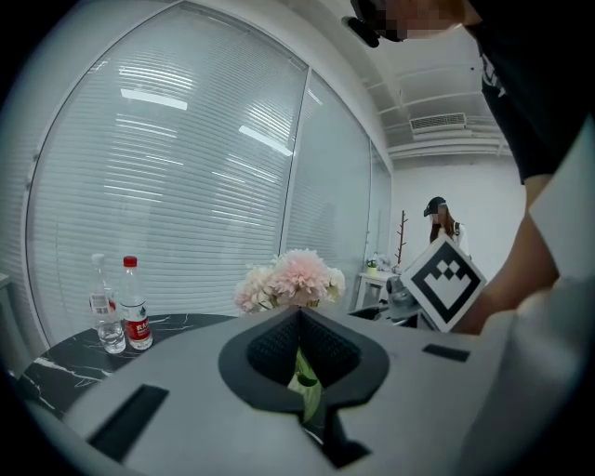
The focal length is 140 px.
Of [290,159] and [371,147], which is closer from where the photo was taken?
[290,159]

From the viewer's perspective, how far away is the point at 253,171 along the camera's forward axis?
578 millimetres

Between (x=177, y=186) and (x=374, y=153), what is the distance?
6.941ft

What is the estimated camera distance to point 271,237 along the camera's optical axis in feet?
2.198

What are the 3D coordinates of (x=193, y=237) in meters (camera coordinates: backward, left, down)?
(-0.447, 0.378, 0.001)

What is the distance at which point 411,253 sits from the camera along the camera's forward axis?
6.599ft

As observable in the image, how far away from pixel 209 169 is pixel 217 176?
38mm

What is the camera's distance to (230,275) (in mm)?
548

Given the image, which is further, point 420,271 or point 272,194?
point 272,194

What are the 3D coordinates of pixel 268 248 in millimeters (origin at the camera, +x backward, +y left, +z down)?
(-664, 138, 55)

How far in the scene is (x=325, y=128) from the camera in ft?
2.901

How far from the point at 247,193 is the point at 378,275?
1.483 meters

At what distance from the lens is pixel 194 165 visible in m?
0.419

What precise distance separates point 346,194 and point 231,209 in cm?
92.0

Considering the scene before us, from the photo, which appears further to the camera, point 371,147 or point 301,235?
point 371,147

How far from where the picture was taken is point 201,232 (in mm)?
464

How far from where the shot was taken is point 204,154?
43.6 cm
